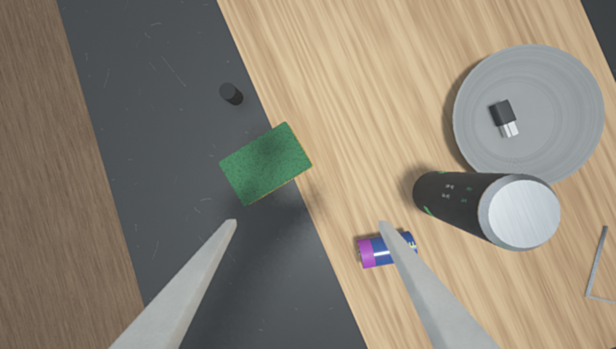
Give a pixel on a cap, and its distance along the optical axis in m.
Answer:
[231,94], 0.279 m

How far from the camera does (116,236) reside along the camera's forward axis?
122.1 centimetres

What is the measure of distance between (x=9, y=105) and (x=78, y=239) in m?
0.769

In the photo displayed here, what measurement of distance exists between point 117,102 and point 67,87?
1347mm

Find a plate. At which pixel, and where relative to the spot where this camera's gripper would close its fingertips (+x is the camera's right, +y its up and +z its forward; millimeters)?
[540, 110], offset (268, 97, 167)

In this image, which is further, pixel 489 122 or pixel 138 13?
pixel 138 13

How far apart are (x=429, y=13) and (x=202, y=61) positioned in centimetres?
28.3

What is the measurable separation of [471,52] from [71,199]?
5.567 ft

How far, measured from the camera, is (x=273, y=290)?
31.2 centimetres

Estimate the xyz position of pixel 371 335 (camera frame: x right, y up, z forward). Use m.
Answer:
(0.079, -0.201, 0.305)

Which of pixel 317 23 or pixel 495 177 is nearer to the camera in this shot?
pixel 495 177

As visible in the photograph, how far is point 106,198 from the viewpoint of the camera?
47.96 inches

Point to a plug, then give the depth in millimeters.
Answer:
(504, 118), 271 millimeters

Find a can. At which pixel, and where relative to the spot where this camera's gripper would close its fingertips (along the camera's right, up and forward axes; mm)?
(492, 206), offset (123, 2, 49)

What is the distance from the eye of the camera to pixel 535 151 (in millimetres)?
282

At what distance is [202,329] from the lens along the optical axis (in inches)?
12.57

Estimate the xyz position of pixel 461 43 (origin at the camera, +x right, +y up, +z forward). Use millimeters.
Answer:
(181, 154, 288)

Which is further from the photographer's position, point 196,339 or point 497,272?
point 196,339

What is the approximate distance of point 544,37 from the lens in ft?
0.924

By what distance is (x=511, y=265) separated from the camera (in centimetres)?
29.1

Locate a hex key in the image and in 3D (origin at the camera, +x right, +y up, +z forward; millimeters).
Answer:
(595, 268), at (333, -109, 282)

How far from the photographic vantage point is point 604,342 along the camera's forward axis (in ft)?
0.942

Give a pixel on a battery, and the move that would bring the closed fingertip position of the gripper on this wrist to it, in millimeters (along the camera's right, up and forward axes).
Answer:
[378,251], offset (78, -62, 156)
